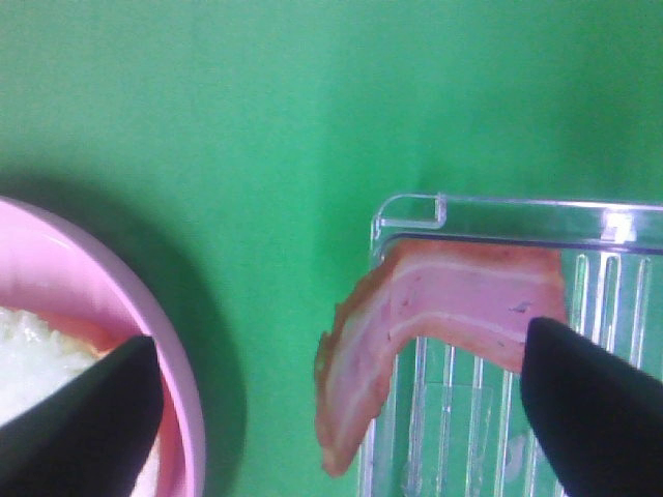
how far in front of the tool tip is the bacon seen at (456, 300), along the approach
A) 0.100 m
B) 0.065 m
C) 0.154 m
B) 0.065 m
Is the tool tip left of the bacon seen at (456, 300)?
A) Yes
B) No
A) Yes
